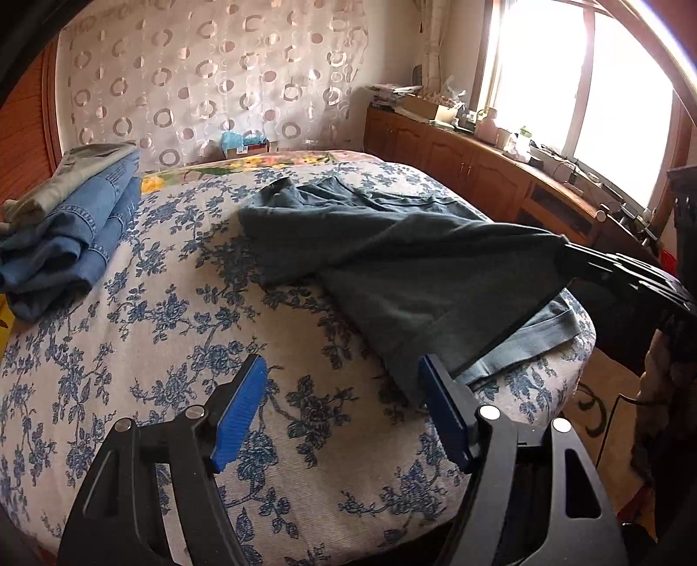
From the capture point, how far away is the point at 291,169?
40.0 centimetres

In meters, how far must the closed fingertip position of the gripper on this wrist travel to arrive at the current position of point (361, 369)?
0.04

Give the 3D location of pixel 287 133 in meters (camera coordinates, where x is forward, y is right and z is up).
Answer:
(1.667, -0.383, 1.166)

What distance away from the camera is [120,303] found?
174mm

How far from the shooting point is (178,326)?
170mm

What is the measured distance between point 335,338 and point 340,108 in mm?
2065

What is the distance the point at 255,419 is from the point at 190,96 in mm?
1953

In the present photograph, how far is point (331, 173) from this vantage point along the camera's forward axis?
39.5 cm

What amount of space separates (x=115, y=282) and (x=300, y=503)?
242 mm

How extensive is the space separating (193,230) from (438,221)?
0.24m

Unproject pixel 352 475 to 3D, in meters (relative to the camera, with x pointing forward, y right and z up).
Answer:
(0.118, 0.006, -0.092)

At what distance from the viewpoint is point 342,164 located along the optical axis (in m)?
0.43

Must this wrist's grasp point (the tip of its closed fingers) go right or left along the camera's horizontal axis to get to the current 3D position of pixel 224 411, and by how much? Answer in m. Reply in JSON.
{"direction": "left", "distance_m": 0.037}

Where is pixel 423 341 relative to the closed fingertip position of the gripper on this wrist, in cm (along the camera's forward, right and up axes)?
(1.9, 4.7, 0.8)

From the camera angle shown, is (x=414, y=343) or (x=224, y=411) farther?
(x=414, y=343)

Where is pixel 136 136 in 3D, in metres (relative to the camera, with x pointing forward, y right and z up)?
(1.172, -1.357, 1.060)

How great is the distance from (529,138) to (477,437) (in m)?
1.73

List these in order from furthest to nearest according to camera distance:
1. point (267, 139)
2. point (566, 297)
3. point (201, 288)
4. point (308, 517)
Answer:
point (267, 139)
point (566, 297)
point (201, 288)
point (308, 517)

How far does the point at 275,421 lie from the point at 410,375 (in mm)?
80

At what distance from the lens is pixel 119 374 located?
0.13 metres

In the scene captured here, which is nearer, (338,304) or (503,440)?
(503,440)

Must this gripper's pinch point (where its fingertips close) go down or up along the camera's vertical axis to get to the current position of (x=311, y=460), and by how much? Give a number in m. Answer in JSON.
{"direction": "down", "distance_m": 0.051}

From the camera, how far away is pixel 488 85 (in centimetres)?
122.8

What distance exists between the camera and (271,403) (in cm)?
14.3

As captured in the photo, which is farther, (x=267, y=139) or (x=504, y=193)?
(x=267, y=139)

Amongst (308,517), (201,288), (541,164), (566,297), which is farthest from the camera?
(541,164)

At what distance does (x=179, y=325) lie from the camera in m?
0.17
